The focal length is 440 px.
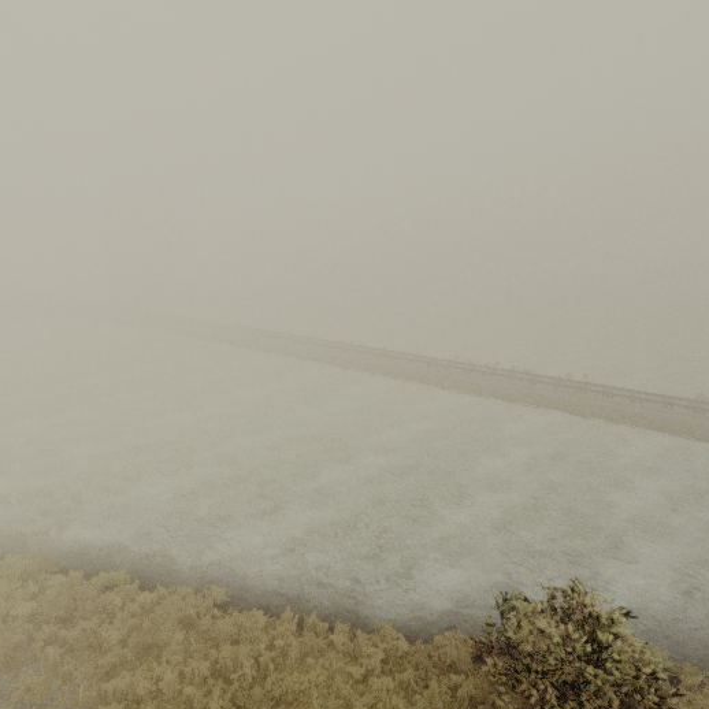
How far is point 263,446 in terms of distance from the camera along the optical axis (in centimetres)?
2038

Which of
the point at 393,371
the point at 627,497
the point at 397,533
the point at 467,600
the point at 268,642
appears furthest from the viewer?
the point at 393,371

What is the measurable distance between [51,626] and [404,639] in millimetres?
7969

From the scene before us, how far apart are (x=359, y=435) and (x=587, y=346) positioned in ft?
114

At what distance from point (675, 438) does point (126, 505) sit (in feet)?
86.3

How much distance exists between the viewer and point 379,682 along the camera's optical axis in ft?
28.4

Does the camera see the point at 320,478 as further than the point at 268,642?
Yes

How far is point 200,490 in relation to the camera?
1634 cm

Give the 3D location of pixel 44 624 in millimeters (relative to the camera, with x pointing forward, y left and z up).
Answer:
(9270, 7045, -6149)

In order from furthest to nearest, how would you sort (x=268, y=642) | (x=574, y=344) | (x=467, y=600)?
1. (x=574, y=344)
2. (x=467, y=600)
3. (x=268, y=642)

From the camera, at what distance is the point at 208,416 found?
23862mm

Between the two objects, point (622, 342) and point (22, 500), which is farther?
point (622, 342)

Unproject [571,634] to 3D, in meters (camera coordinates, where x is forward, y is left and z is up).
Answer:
(7.15, -3.50, -4.56)

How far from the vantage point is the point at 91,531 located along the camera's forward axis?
526 inches

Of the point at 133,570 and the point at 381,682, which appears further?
the point at 133,570

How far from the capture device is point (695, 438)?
23443 millimetres

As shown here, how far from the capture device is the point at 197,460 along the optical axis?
1872 centimetres

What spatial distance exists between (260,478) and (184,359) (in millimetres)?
21914
